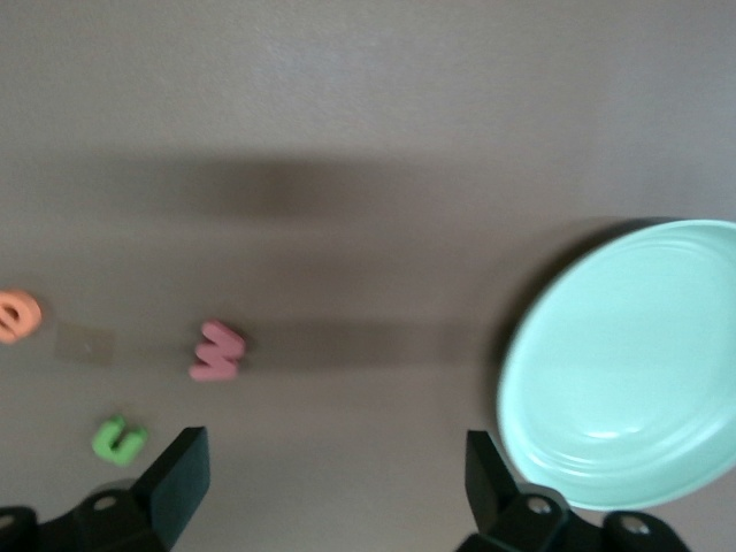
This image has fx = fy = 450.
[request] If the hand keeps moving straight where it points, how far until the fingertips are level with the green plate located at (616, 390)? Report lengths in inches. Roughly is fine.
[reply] Something like 5 in.
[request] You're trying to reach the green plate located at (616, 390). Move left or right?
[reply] It's right for the green plate located at (616, 390).
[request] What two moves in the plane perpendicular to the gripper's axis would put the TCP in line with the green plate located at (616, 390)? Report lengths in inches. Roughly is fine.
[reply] Shift 7 in to the right and 1 in down.
